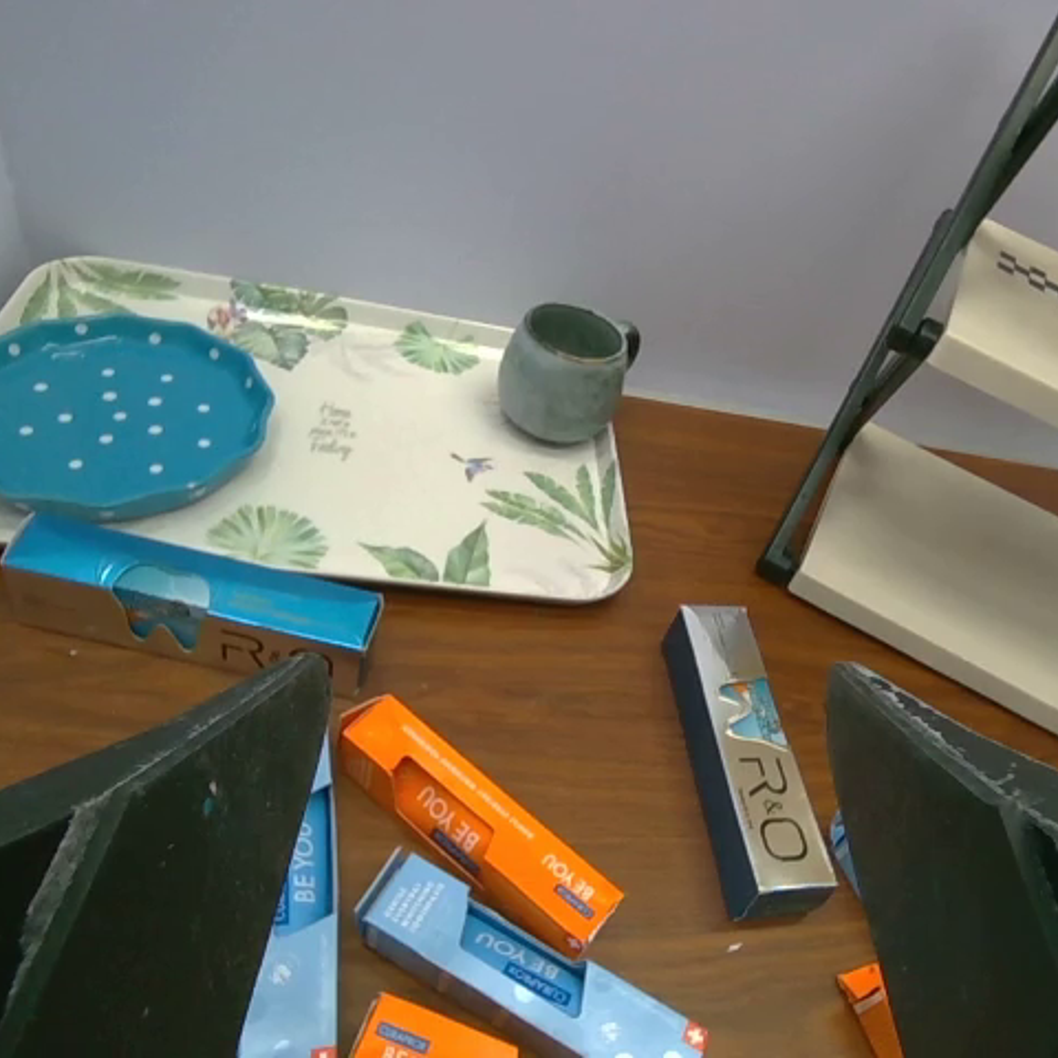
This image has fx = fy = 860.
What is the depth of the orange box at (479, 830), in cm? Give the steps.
Physical size ≈ 16.7 cm
Edge pixels: (344, 715), (597, 932)
Size in the image = √((597 − 344)² + (932 − 715)²) = 333 px
Depth = focal length × physical size ÷ size in the image = 860 × 16.7 ÷ 333 = 43.1 cm
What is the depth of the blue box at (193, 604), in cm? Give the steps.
Physical size ≈ 18.8 cm
Edge pixels: (2, 561), (369, 644)
Size in the image = √((369 − 2)² + (644 − 561)²) = 376 px
Depth = focal length × physical size ÷ size in the image = 860 × 18.8 ÷ 376 = 43.0 cm
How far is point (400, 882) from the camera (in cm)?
39.2
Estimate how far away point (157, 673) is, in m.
0.46
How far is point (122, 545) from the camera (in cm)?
45.6
